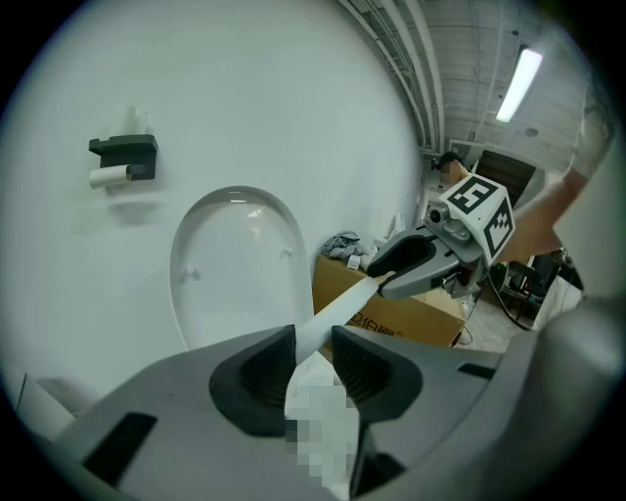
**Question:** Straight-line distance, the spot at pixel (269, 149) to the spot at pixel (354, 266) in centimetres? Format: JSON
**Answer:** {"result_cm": 70}

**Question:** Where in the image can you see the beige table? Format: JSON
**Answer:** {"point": null}

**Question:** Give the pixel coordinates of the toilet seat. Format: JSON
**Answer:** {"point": [240, 274]}

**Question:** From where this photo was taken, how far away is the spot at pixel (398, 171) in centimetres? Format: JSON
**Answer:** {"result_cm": 174}

